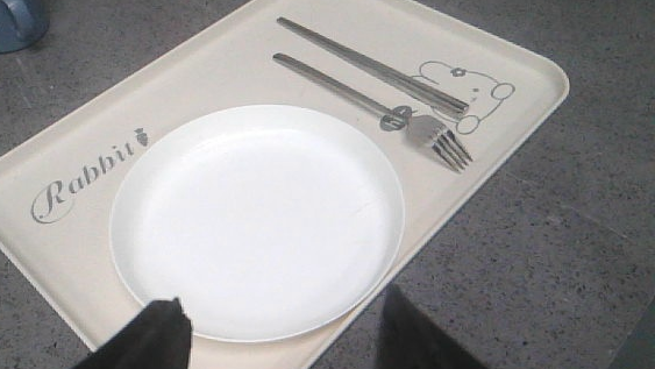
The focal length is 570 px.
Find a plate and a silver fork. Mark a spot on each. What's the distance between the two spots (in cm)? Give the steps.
Plate: pixel (261, 215), depth ≈ 37.3 cm
Silver fork: pixel (426, 130), depth ≈ 41.0 cm
Offset across the image ≈ 13.2 cm
Depth offset = 41.0 - 37.3 = 3.7 cm
Straight-line distance = sqrt(offset across the image^2 + depth offset^2) = sqrt(13.2^2 + 3.7^2) = 13.7 cm
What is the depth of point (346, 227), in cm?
36.4
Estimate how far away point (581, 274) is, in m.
0.340
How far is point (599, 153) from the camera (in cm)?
39.6
